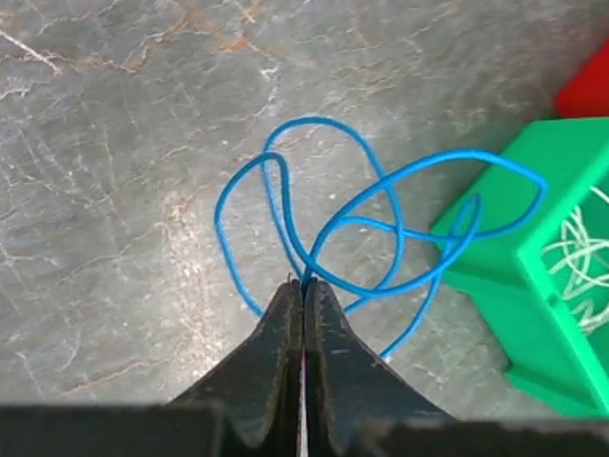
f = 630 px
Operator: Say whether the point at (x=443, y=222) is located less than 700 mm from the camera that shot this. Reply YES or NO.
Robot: YES.
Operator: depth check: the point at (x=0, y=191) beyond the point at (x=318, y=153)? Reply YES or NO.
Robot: NO.
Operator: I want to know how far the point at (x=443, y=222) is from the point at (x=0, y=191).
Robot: ~218 mm.
